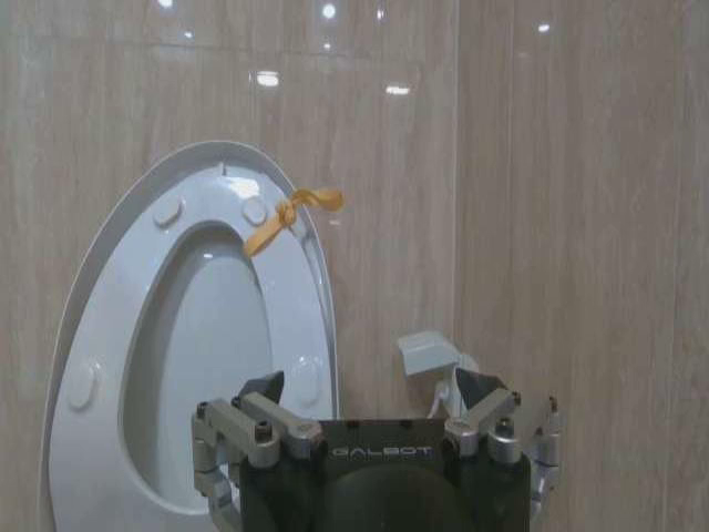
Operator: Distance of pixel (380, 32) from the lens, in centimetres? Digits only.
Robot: 82.3
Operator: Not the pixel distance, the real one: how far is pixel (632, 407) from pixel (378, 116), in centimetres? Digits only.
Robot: 65.3
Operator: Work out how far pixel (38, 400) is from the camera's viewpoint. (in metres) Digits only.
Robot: 0.750
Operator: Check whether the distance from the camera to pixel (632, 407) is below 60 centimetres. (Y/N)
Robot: Y
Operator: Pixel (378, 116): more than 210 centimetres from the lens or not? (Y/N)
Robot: N
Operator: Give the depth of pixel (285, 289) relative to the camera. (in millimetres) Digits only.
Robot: 506
